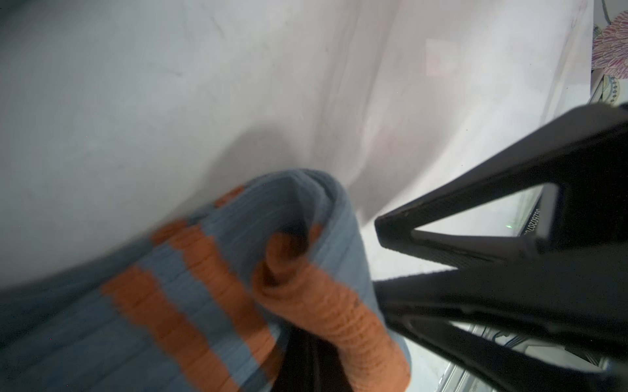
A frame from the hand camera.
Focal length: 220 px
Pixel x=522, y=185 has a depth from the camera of 7 cm.
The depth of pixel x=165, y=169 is 6 cm.
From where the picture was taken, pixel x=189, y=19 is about 6 cm away.
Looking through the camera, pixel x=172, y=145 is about 6 cm away.
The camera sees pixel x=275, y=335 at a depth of 9 cm.
